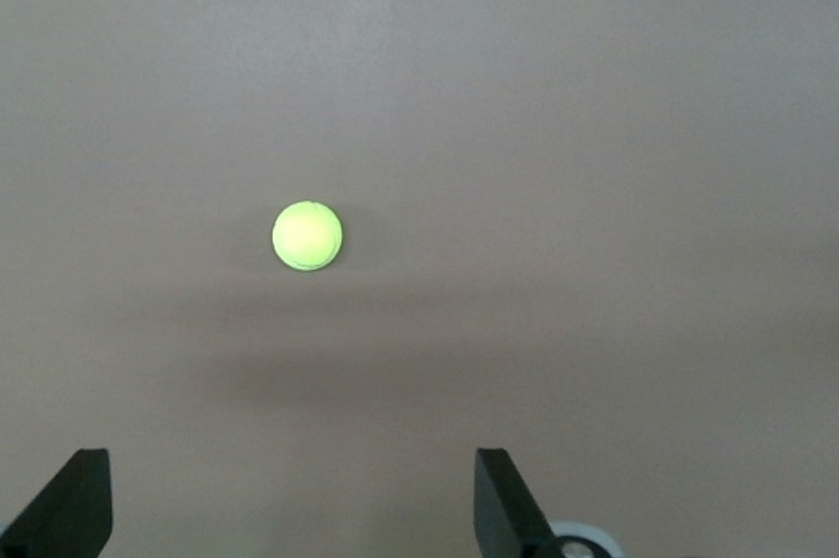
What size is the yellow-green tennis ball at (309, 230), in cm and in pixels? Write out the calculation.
Physical size ≈ 6.6 cm
Edge pixels: (291, 267), (323, 204)
Size in pixels = √((323 - 291)² + (267 - 204)²) = 71 px
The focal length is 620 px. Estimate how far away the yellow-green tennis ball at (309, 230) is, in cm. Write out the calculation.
Depth = focal length × physical size / size in pixels = 620 × 6.6 / 71 = 57.6 cm
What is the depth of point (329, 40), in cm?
59.2
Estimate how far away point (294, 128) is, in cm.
60.6
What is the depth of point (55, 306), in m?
0.636
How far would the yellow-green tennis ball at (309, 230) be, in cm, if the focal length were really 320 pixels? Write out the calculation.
Depth = focal length × physical size / size in pixels = 320 × 6.6 / 71 = 29.7 cm
